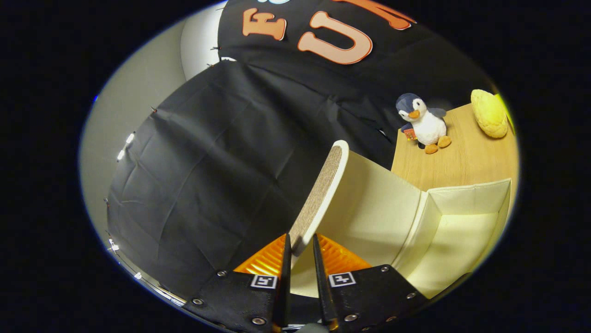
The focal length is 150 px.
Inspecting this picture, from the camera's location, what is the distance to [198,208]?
1.924ft

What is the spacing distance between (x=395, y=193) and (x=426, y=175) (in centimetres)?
34.1

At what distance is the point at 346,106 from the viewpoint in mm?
773

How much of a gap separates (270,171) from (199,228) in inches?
19.22

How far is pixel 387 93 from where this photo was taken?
0.55 meters

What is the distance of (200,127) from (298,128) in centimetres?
54.3

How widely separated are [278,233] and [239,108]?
2.581 feet

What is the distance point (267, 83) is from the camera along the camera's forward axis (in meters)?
0.75

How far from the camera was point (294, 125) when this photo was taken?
2.547 ft

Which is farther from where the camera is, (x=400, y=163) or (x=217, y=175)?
(x=217, y=175)

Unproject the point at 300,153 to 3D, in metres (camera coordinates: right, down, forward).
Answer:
(0.001, -0.112, 0.762)

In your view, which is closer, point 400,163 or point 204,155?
point 400,163

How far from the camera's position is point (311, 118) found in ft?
2.62

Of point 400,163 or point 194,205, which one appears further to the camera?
point 194,205

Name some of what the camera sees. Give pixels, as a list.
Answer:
- wooden tabletop [466,157]
- single storage box [443,222]

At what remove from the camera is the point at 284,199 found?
0.71 m

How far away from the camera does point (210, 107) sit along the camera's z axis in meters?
0.68

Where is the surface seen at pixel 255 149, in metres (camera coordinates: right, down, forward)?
(-0.221, -0.131, 0.724)
